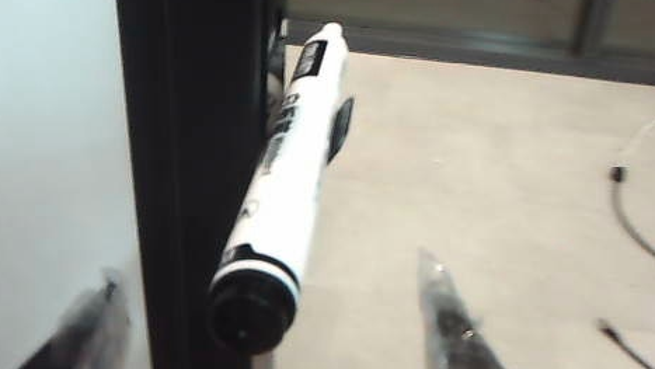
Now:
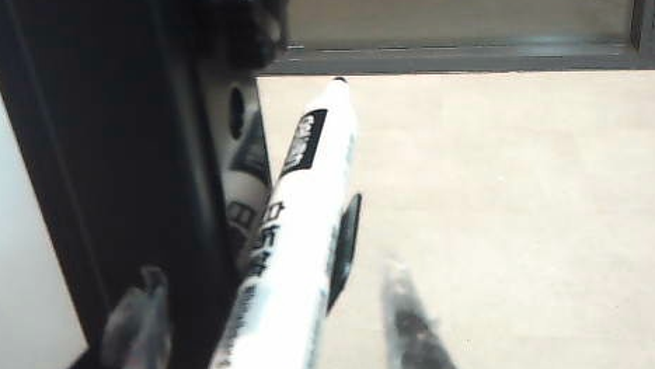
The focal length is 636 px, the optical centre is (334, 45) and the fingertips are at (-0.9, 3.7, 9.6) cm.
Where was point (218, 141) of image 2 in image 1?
[270, 35]
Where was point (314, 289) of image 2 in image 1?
[320, 148]
